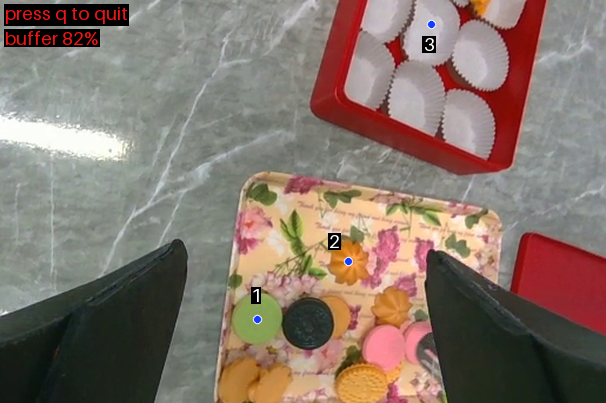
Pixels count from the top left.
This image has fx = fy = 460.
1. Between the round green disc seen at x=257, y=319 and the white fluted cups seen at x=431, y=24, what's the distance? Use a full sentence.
A string stretched from the round green disc seen at x=257, y=319 to the white fluted cups seen at x=431, y=24 would measure 333 millimeters.
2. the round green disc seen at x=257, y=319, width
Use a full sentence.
The round green disc seen at x=257, y=319 has a width of 44 millimeters.
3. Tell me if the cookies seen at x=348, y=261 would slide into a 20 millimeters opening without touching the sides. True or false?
false
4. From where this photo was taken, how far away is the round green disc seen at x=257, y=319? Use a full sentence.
Relative to the camera, the round green disc seen at x=257, y=319 sits at a depth of 396 millimeters.
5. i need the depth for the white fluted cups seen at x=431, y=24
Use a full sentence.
The white fluted cups seen at x=431, y=24 has a depth from the camera of 464 millimeters.
